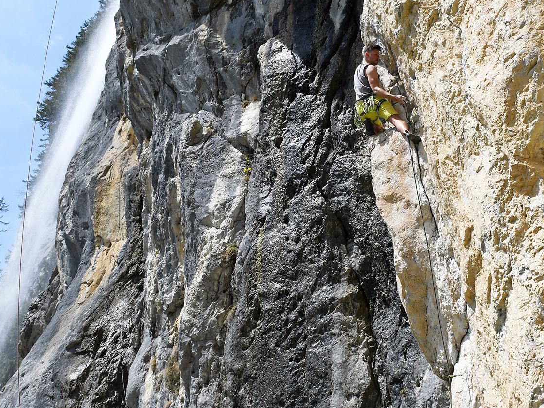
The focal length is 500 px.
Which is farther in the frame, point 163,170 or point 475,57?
point 163,170

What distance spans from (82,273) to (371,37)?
10.2 meters

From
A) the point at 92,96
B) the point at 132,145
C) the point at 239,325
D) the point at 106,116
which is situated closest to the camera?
the point at 239,325

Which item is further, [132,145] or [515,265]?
[132,145]

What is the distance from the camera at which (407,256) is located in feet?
18.0

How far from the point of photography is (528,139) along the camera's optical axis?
3852 mm

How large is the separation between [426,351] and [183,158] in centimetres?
596

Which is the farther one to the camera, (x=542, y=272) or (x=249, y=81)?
(x=249, y=81)

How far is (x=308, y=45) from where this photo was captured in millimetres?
7959

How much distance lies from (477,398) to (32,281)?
27.4m

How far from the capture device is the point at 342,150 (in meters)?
6.97

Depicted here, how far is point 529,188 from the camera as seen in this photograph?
3834mm

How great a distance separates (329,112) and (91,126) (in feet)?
43.4

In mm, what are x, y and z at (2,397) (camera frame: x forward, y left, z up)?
(12241, 6437, -4635)

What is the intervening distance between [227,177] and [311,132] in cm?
199

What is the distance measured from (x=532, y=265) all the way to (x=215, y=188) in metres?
5.96

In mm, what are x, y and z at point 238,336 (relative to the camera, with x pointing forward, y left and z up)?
(7170, 470, -1896)

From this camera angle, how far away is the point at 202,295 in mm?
8133

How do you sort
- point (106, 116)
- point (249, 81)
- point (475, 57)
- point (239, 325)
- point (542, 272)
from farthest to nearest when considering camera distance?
1. point (106, 116)
2. point (249, 81)
3. point (239, 325)
4. point (475, 57)
5. point (542, 272)

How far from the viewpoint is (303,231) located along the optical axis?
6918 mm

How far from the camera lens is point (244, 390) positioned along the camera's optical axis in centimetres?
688

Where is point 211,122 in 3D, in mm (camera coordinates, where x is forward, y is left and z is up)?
(9568, 1114, 1519)

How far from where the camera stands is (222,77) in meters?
9.46
